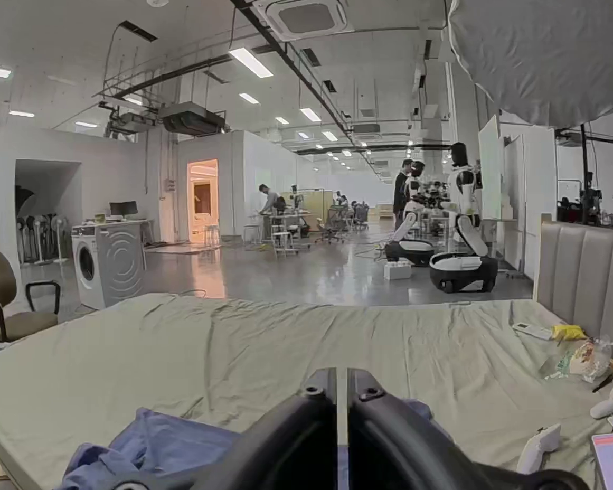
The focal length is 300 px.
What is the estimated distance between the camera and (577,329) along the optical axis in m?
0.642

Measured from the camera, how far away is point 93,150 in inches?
234.00

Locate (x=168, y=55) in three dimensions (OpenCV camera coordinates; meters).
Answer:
(-3.653, -4.772, 6.202)

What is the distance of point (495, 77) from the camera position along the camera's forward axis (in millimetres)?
995

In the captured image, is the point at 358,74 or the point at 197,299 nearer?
the point at 197,299

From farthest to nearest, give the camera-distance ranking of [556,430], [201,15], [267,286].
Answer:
[201,15] → [267,286] → [556,430]

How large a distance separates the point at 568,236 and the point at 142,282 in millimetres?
3428

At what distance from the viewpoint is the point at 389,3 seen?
4602 millimetres

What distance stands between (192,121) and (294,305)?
693.7 cm

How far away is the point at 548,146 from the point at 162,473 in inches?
128.94

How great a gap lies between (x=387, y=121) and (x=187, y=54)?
546.2 cm

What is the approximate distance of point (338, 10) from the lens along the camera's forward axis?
281.9 centimetres

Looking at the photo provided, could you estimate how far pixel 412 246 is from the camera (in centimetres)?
403.6

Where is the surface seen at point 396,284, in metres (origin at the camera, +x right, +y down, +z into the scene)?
(1.053, 0.465, 3.384)

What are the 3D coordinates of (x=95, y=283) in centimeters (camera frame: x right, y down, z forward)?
(-204.0, 36.1, 244.2)

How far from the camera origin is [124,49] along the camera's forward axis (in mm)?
5606

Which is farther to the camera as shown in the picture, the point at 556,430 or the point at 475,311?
the point at 475,311

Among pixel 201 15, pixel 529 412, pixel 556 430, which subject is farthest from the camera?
pixel 201 15

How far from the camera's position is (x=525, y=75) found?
0.878m

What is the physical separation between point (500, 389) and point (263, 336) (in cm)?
72.4

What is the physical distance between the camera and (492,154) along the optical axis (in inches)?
138.96

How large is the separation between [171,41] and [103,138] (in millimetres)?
2872

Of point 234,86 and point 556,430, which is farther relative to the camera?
point 234,86
